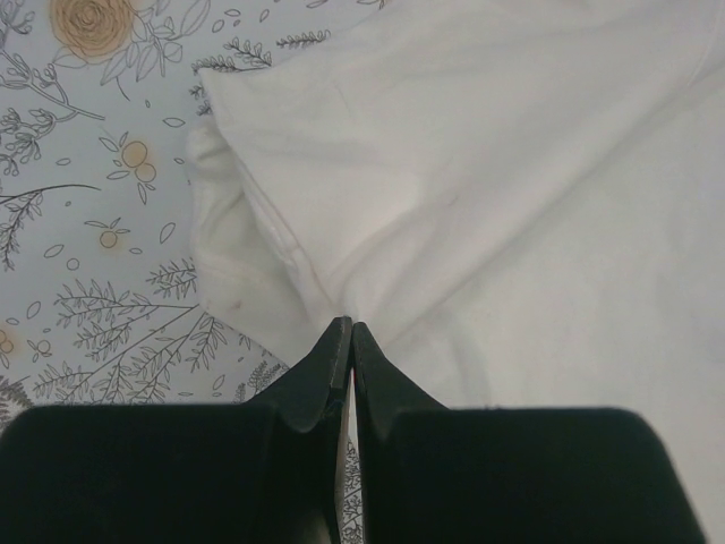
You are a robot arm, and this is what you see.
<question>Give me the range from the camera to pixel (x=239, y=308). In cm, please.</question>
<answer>20.4 cm.</answer>
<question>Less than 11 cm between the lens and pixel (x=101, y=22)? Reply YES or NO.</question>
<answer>NO</answer>
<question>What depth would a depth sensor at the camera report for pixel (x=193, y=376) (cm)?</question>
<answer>About 21.6 cm.</answer>
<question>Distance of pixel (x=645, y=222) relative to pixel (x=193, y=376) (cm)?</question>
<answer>~22.0 cm</answer>
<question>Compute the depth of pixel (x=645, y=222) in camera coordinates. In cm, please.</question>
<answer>About 19.4 cm.</answer>
